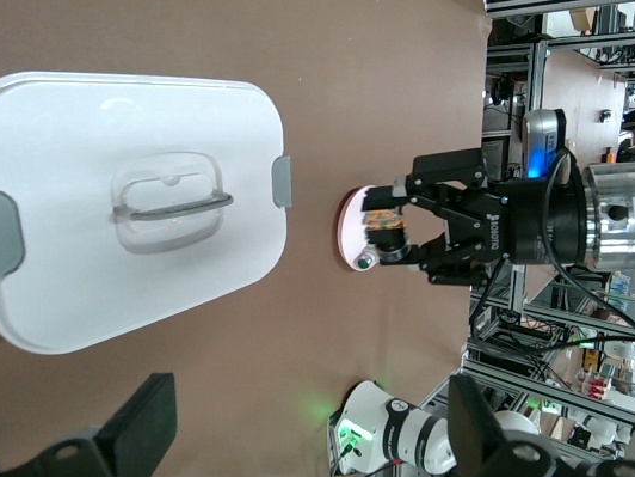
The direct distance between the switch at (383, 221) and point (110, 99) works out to 26.2 cm.
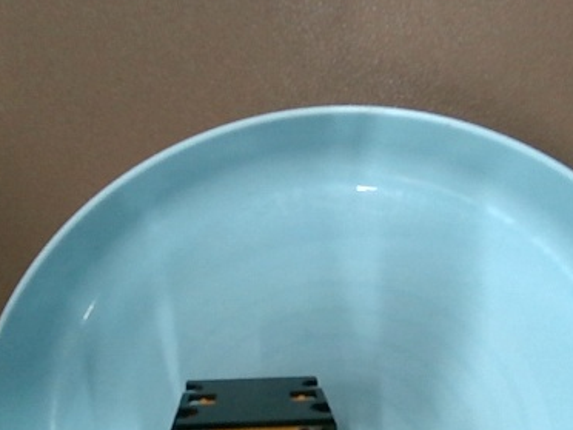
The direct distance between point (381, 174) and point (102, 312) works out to 7.9 cm.
